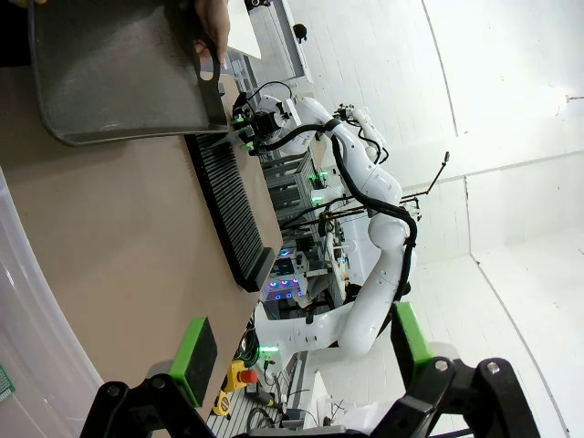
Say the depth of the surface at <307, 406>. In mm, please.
1216
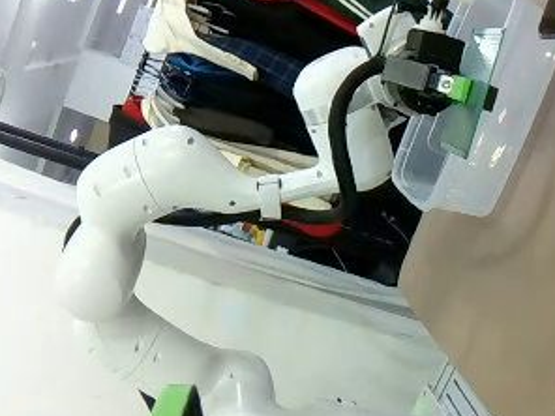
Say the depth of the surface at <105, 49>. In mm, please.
7029
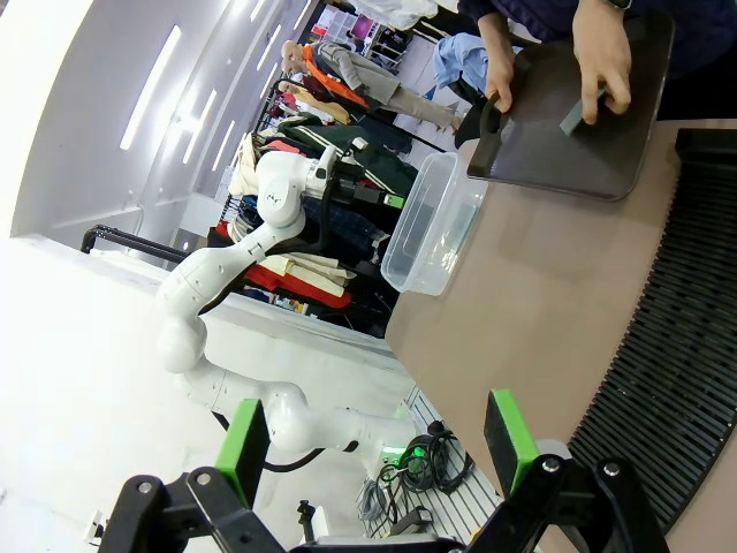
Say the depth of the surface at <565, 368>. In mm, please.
515
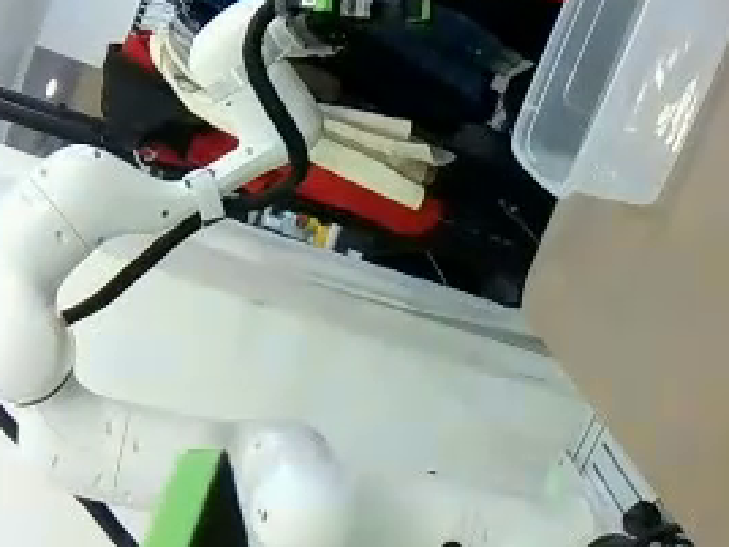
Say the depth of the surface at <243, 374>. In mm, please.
2110
